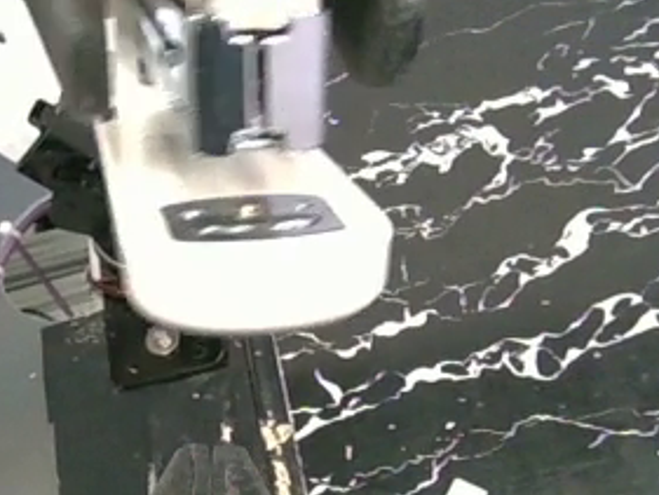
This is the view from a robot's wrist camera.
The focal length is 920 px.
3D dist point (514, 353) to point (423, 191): 115 mm
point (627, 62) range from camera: 581 mm
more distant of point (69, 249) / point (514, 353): point (69, 249)
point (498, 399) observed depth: 486 mm
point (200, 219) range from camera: 99 mm
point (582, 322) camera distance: 501 mm
